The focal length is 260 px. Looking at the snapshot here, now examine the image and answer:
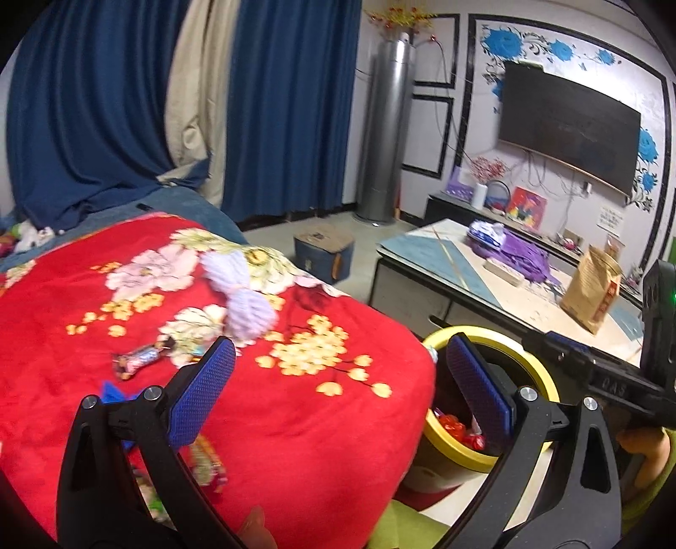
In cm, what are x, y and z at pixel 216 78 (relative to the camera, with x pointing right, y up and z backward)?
(-74.9, 117.8, -116.0)

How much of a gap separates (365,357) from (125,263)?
0.43 metres

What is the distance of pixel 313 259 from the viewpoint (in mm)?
1361

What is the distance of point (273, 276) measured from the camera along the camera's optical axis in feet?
1.18

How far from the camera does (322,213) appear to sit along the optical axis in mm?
2394

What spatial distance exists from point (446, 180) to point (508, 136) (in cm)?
74.5

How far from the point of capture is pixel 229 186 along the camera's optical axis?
168.7cm

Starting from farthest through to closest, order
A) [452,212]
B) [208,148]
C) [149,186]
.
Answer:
[452,212] > [208,148] > [149,186]

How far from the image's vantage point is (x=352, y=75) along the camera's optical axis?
1.79m

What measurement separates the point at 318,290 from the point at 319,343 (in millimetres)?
86

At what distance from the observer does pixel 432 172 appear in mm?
2237

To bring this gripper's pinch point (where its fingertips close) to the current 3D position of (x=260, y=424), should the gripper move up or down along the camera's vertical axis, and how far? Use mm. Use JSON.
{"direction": "down", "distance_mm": 91}

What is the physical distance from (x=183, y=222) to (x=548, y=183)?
7.502ft

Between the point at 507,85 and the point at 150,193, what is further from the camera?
the point at 507,85

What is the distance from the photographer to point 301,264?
4.741ft

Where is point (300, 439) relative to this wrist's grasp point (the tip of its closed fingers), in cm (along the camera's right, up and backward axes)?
(-2.9, -9.9, -4.0)

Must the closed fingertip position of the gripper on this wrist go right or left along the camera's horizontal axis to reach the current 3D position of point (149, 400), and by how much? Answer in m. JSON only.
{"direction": "left", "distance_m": 0.059}

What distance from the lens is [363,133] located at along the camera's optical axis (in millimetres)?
2290

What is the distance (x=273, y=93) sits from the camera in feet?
4.99

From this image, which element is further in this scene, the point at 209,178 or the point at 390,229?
the point at 390,229

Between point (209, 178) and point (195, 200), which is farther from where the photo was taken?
point (209, 178)

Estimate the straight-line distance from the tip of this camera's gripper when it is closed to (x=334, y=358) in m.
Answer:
0.14

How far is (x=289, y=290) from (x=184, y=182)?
1.33m

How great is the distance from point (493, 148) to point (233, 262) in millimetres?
2238

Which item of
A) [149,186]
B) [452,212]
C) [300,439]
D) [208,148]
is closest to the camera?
[300,439]

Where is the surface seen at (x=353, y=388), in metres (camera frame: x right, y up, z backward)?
(0.014, -0.110, -0.222)

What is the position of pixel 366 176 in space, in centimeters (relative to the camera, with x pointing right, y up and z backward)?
(26.6, 86.7, -232.1)
